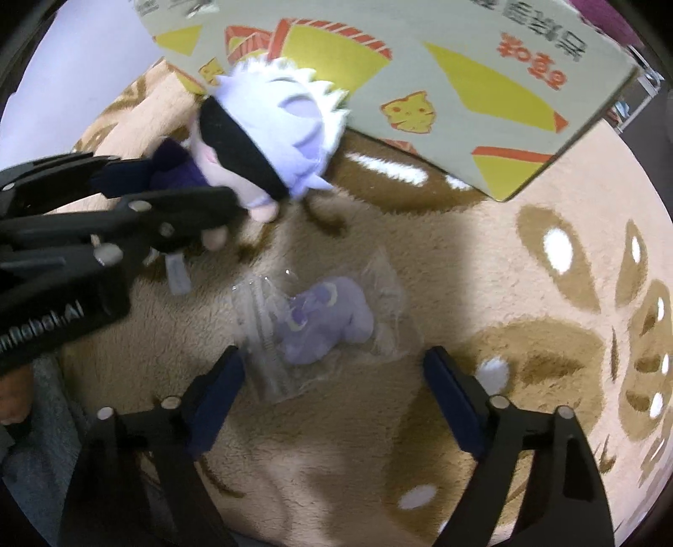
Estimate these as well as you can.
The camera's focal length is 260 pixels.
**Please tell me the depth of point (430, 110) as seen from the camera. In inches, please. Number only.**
3.4

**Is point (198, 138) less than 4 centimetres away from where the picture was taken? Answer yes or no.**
no

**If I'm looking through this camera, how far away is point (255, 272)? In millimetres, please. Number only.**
122

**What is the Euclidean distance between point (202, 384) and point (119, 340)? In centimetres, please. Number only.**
10.4

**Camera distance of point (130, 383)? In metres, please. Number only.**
0.115

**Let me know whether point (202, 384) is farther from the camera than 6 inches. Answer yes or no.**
no

